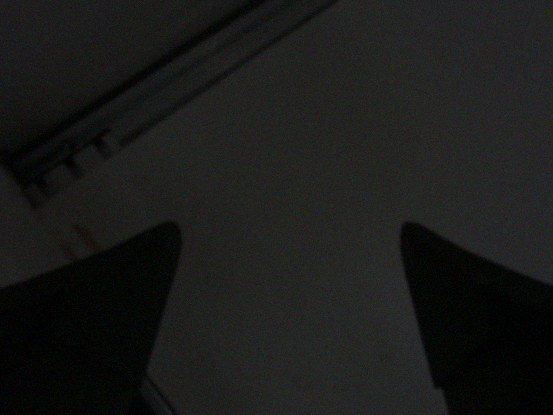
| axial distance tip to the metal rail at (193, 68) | 0.223 m |
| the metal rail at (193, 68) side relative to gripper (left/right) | Left |
